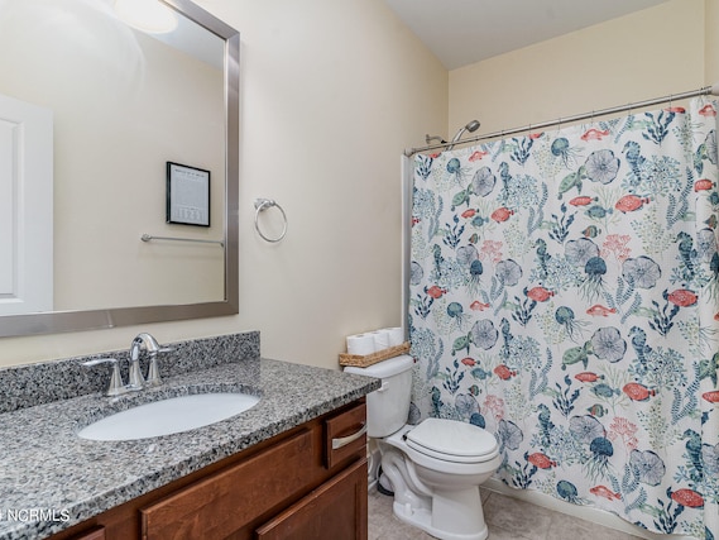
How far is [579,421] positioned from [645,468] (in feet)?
0.96

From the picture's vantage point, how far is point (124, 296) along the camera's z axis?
1.15m

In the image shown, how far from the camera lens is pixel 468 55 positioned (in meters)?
2.77

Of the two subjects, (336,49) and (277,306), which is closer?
(277,306)

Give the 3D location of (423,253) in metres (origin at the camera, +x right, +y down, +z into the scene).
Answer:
(0.38, -0.10, 2.35)

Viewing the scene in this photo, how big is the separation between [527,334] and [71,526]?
1910 mm

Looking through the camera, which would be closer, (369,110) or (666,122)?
(666,122)

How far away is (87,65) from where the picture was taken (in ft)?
3.55

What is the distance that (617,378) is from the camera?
1800mm

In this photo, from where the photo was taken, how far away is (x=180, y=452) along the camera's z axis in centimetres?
70

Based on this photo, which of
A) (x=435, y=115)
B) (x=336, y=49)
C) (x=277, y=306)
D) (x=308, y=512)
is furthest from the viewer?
(x=435, y=115)

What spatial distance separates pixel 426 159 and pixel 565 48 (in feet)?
3.88

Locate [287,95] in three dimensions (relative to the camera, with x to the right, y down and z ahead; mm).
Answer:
(-291, -706, 1634)

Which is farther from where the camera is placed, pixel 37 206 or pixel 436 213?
pixel 436 213

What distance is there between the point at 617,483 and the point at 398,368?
42.7 inches

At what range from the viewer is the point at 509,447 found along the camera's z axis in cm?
207

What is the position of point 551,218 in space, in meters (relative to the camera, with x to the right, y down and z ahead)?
(0.93, -0.25, 1.96)

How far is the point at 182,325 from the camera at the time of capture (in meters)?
1.28

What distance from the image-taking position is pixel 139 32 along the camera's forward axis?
119 cm

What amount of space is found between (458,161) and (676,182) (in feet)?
3.23

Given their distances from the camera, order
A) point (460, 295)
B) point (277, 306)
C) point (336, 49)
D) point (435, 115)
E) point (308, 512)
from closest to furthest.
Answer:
point (308, 512)
point (277, 306)
point (336, 49)
point (460, 295)
point (435, 115)

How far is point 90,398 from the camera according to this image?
0.99m

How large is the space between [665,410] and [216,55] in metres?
2.24
